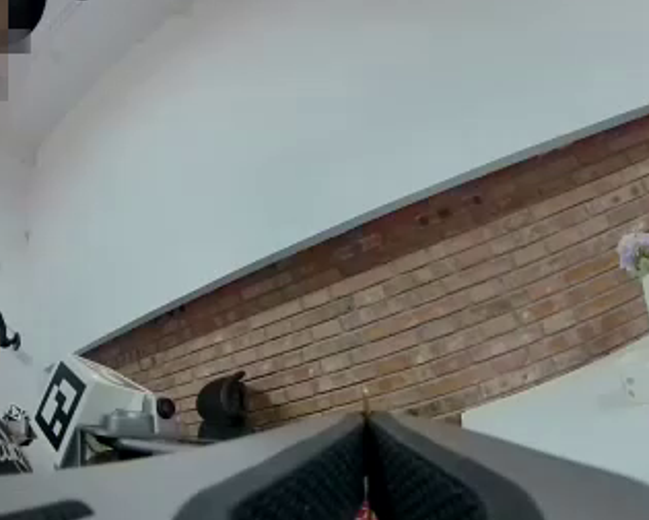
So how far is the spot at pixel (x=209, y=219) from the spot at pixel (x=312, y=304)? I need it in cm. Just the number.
51.2
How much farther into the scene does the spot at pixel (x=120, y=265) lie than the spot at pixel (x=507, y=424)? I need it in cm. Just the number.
71.2
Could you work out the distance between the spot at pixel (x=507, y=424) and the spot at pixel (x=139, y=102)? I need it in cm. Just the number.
216.9
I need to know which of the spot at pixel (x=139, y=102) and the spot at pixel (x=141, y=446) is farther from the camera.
spot at pixel (x=139, y=102)
